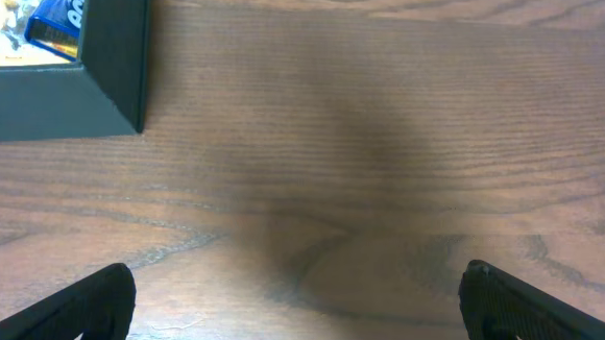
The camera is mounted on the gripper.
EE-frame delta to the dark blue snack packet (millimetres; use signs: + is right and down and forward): [-131, -66, 125]
